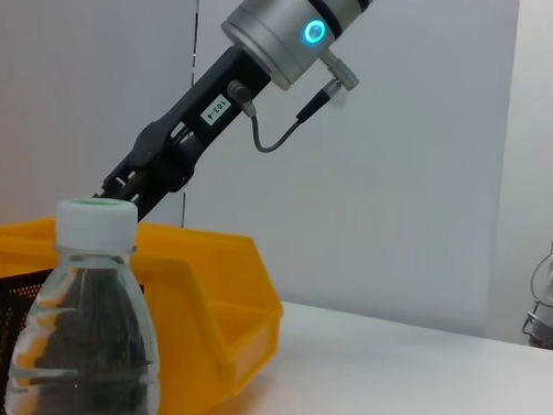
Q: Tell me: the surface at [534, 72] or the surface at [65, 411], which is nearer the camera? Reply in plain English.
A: That would be the surface at [65, 411].
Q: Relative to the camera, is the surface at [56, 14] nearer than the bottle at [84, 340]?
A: No
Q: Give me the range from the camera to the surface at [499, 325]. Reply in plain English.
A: About 267.7cm from the camera.
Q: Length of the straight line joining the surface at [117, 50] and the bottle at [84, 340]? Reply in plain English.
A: It's about 56.0cm.
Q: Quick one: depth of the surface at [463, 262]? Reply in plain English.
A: 83.6cm, roughly.
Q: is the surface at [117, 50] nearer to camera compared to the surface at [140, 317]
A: No
